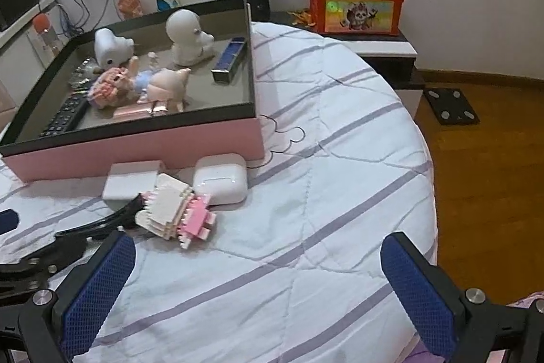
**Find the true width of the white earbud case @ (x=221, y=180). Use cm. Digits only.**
4.3

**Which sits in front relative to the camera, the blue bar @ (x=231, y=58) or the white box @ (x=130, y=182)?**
white box

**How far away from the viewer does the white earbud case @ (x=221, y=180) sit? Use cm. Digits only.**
21.9

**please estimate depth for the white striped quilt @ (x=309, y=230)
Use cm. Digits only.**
20.0

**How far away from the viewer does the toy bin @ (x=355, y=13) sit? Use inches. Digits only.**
35.4

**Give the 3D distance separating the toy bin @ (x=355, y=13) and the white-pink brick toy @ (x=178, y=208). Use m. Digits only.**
0.959

